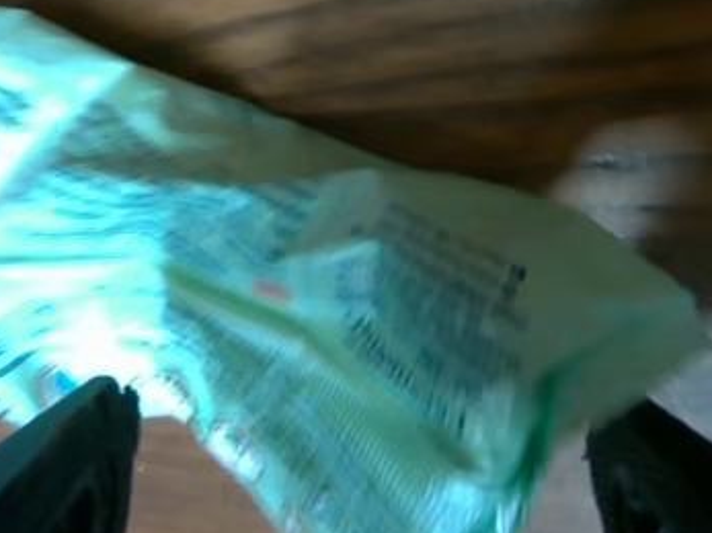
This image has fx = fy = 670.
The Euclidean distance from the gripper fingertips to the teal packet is 56 mm.
